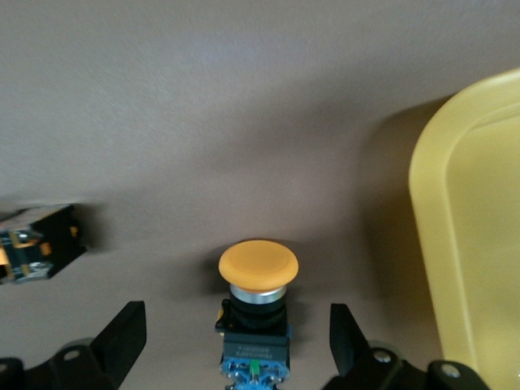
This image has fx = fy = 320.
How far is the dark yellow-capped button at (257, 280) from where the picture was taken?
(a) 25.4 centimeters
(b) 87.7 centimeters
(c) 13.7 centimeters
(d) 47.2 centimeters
c
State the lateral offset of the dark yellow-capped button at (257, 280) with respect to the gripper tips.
0.8 centimeters to the right
